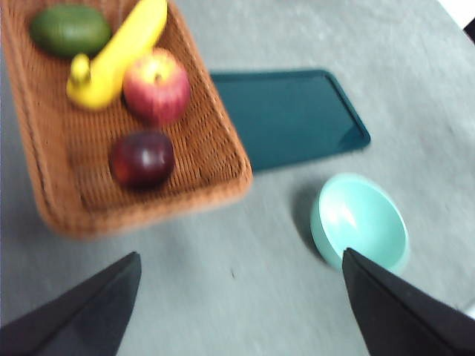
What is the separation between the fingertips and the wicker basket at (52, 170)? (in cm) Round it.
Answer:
About 23cm
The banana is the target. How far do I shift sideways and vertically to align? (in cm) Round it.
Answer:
Left: 14cm, up: 7cm
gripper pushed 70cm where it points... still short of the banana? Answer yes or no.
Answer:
No
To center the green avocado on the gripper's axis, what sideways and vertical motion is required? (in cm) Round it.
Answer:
Left: 19cm, up: 9cm
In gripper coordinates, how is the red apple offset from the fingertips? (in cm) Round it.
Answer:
Left: 9cm, up: 4cm, forward: 26cm
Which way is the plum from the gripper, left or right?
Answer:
Left
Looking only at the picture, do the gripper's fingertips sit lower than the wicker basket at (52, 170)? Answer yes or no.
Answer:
Yes
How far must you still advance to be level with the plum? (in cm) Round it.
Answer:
About 20cm
